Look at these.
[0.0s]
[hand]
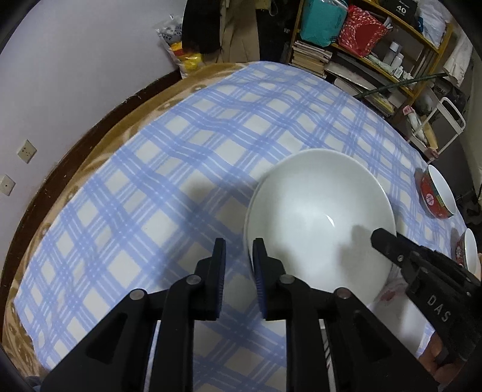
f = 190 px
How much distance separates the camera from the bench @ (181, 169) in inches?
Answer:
8.0 in
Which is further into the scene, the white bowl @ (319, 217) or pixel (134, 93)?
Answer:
pixel (134, 93)
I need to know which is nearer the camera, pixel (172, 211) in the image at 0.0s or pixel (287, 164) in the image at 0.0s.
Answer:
pixel (287, 164) in the image at 0.0s
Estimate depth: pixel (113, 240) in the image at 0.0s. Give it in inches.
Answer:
6.4 in
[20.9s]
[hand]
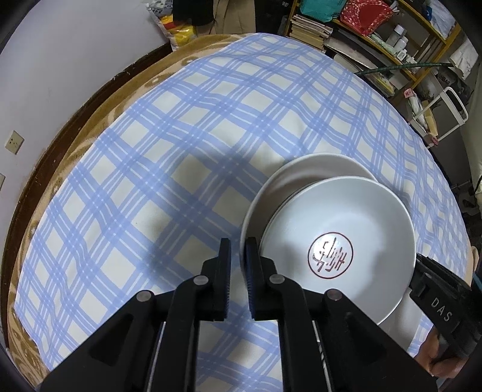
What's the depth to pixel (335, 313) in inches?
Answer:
2.0 in
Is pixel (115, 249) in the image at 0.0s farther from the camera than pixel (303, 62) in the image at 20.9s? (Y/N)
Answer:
N
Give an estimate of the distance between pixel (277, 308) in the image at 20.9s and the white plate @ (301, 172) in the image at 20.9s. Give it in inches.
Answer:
4.0 in
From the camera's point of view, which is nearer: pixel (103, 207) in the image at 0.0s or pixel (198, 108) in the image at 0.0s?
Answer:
pixel (103, 207) in the image at 0.0s
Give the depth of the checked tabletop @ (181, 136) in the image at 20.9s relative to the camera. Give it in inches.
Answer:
7.2 in
